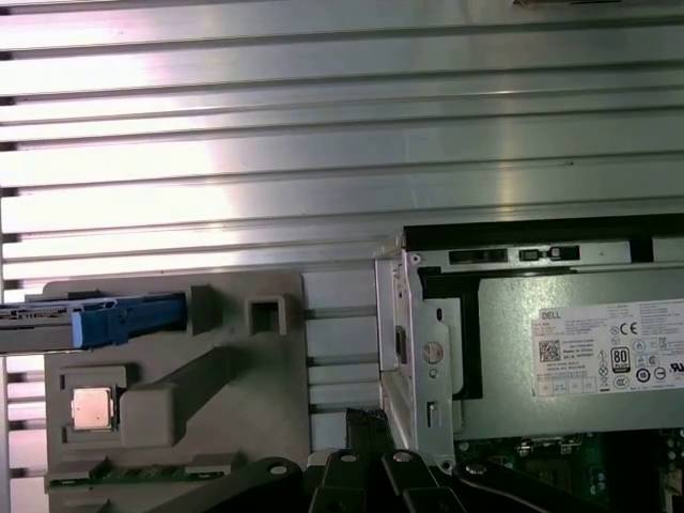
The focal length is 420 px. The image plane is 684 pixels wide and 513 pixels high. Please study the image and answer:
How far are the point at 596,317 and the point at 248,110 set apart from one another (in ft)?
0.997

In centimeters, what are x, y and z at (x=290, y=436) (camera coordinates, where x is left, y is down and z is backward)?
(4.3, 14.6, -35.0)

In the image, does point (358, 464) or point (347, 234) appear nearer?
point (358, 464)

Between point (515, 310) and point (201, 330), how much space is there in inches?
9.20

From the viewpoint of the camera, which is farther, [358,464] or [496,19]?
[496,19]

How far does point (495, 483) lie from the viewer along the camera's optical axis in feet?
0.339

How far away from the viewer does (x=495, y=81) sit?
365 mm

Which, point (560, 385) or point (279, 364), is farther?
point (279, 364)

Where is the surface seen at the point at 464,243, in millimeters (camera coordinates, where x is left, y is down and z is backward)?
(-55, -8, -191)

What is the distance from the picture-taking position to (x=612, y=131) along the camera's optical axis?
0.364 m

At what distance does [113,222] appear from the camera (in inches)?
14.20

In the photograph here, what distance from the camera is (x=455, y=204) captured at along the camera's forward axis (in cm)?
36.2

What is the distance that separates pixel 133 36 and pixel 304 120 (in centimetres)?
16.7

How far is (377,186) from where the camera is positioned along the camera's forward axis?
36.2 cm

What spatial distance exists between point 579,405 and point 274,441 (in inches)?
9.48

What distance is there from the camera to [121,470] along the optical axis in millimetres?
340

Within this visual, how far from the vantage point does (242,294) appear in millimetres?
354
